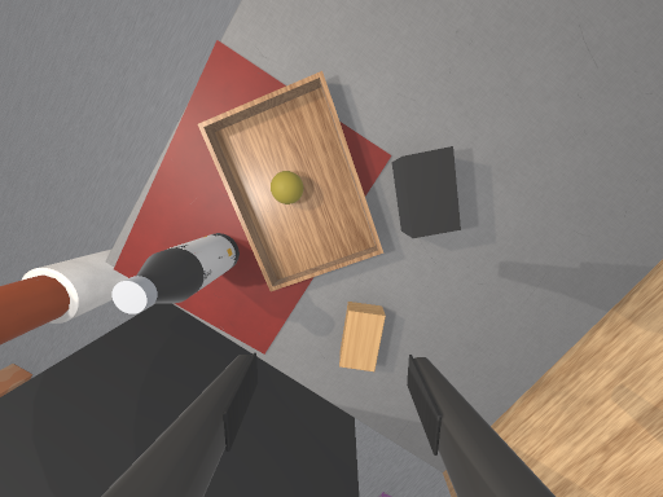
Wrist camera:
How far laterally do the gripper fingers have to travel to be aligned with the block located at <427, 193>?
10.9 cm right
For the block located at <361, 337>, what's the left/right correction for the gripper?
4.0 cm right
How far does the hand need to go straight ahead to be even with the tray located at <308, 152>?
about 28.9 cm
need to line up on the tray, how much each way
3.4 cm left and 11.9 cm up
What is the forward (approach-axis) distance from the jaw tips to the ball?
about 24.7 cm
For alignment with the ball, how should the TCP move sideways and vertically in the tool frame?
5.8 cm left and 7.2 cm up
How far should the hand move laterally to line up with the bottle?
15.3 cm left
I want to know the distance between the gripper fingertips and the spot at <417, 331>.
about 35.4 cm
